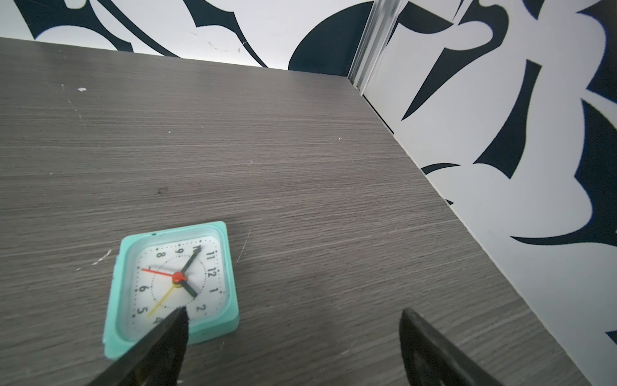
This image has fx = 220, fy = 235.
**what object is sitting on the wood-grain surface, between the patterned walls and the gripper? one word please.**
clock

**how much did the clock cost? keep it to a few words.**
can't tell from the photo

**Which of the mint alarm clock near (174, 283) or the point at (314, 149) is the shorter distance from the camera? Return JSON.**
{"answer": "mint alarm clock near (174, 283)"}

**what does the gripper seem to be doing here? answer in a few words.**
probably reaching for the clock

